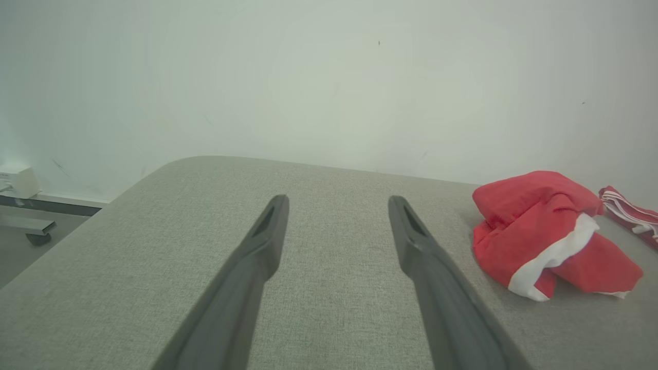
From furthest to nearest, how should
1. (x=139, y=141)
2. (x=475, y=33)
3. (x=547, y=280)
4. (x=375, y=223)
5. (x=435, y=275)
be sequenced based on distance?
(x=139, y=141) → (x=475, y=33) → (x=375, y=223) → (x=547, y=280) → (x=435, y=275)

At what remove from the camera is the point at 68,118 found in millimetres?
623

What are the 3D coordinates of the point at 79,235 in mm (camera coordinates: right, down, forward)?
(-300, 50, 284)

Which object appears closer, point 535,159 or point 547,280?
point 547,280

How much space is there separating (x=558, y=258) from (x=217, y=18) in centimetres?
71.5

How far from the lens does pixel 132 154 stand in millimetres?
670

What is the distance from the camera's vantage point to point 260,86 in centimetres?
59.9

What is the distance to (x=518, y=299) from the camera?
255 mm

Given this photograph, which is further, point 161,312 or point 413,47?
point 413,47

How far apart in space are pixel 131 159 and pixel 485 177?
3.314ft

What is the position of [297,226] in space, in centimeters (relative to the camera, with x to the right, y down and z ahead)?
(-4.0, 4.1, 31.4)

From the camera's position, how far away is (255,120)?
0.64 metres

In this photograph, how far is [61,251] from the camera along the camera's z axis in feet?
0.85

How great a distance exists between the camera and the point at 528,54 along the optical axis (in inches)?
22.52

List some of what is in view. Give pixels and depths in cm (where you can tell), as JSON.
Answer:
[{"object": "wheel", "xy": [39, 240]}, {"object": "garment", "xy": [545, 234], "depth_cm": 23.2}]

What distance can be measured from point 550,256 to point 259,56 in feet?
2.08

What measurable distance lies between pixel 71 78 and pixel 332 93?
2.158 feet

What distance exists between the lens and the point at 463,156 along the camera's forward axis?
2.250 feet
